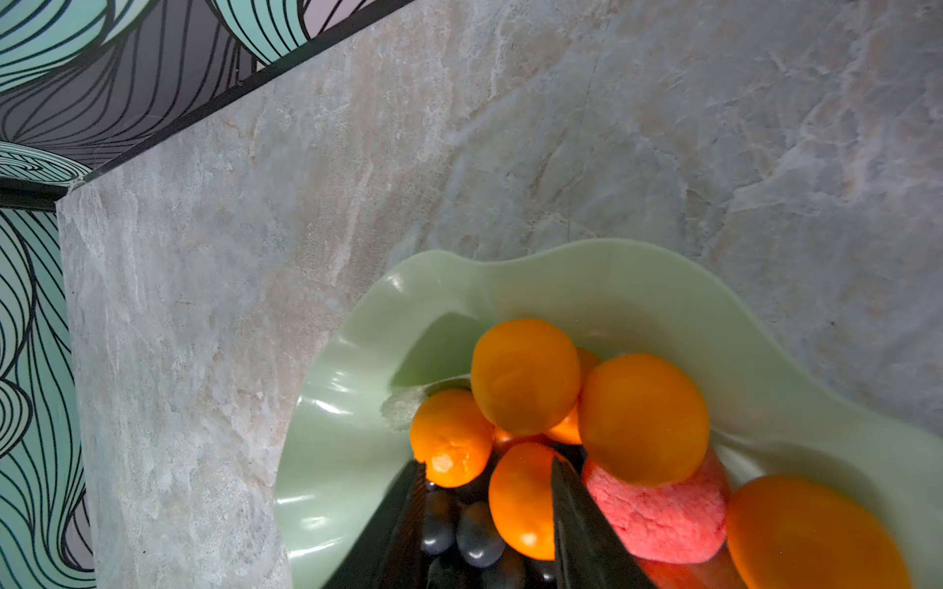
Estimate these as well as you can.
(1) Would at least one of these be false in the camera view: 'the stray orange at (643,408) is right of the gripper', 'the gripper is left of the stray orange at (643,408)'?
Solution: No
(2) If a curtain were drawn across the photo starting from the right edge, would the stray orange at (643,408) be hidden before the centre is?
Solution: Yes
